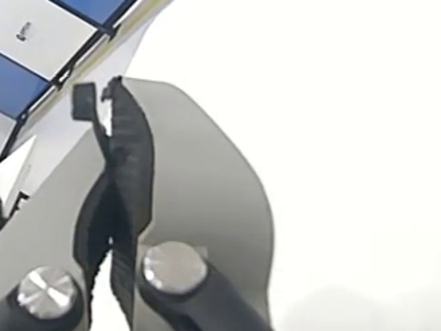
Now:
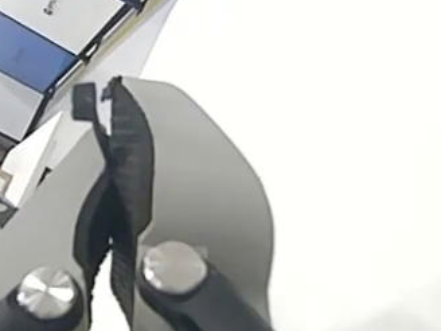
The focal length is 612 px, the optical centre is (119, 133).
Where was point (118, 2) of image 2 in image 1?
[91, 28]
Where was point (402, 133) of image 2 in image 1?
[380, 148]
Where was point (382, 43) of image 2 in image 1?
[357, 63]
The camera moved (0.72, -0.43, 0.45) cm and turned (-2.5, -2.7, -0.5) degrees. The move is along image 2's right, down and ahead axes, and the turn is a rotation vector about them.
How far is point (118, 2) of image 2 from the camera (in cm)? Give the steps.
Same point in image 1: (91, 28)
Lens distortion: small
Without the rotation = (91, 28) rotated by (2.5, 2.7, 0.5) degrees = (121, 0)
Shift in x = 121 - 118 = 3 px, too small to triangulate
Depth by eye ≈ 438.5 cm
